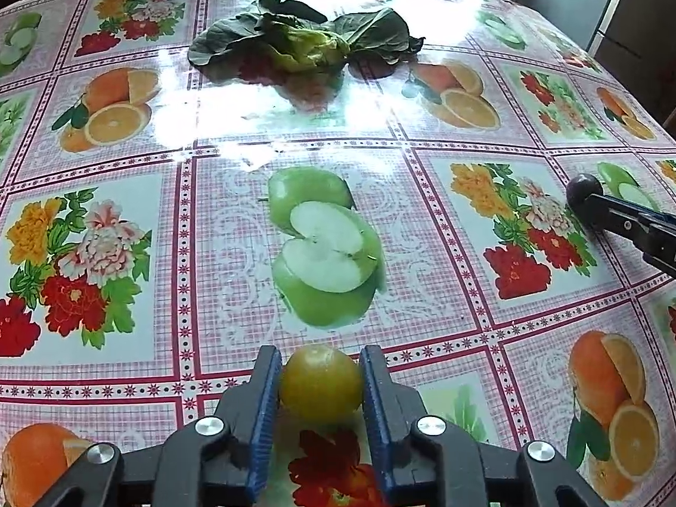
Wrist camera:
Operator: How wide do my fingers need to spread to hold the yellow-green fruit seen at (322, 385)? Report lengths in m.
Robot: 0.027 m
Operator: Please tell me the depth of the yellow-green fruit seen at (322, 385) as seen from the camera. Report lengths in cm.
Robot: 10.7 cm
